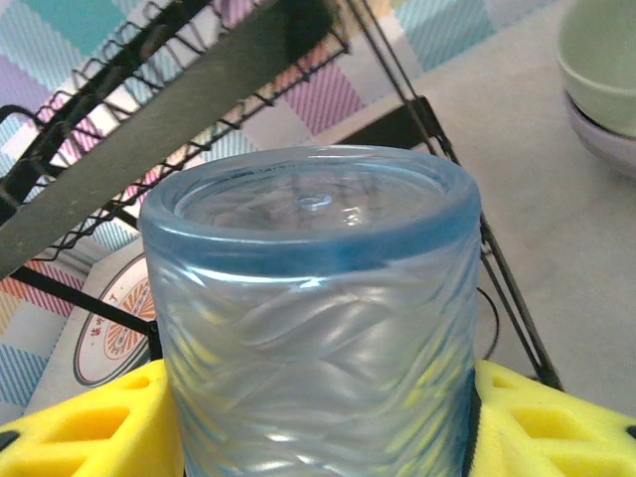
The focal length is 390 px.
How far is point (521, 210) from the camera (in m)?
0.304
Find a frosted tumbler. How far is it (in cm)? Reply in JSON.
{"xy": [312, 270], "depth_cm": 5.9}
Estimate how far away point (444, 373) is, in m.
0.070
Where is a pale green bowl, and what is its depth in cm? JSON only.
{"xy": [597, 37], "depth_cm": 25.4}
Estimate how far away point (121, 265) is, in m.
0.730
